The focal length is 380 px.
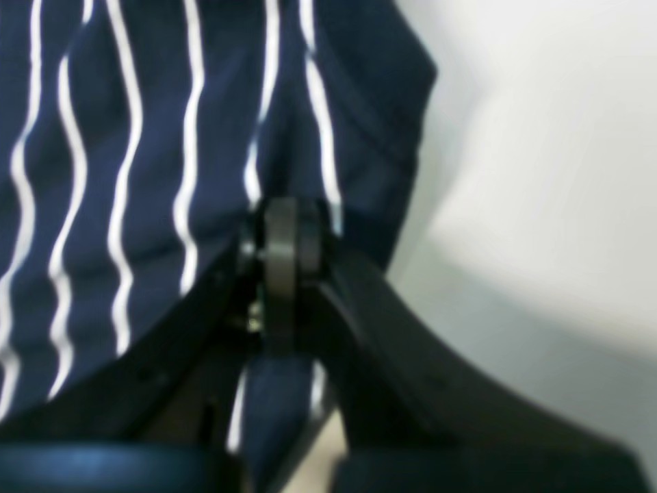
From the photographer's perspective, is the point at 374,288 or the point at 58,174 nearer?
the point at 374,288

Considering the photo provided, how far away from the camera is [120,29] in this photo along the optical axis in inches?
5.43

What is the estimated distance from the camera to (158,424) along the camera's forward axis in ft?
0.166

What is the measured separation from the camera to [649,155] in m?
0.102

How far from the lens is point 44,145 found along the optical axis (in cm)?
15.2

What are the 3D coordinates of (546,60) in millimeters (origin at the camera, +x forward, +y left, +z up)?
(104, -56, 48)

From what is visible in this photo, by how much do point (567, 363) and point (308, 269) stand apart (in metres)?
0.077

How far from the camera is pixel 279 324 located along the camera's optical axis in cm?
9.4

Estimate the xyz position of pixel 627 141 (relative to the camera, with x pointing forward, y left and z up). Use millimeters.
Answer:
(102, -75, 26)

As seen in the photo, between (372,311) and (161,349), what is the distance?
39 mm

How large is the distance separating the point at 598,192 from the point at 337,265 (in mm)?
72

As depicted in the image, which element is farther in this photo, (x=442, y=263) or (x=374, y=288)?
(x=442, y=263)

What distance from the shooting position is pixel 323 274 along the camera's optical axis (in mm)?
90

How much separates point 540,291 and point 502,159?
0.038 meters

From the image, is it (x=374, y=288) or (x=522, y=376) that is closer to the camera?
(x=374, y=288)

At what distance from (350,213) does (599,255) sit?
0.065 meters

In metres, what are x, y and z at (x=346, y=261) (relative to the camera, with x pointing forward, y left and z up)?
(0.091, -0.004, -0.004)

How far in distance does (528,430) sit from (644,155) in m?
0.086

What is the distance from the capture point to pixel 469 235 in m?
0.111

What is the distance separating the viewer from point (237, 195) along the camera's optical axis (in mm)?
120

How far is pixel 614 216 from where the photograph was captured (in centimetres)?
10.4
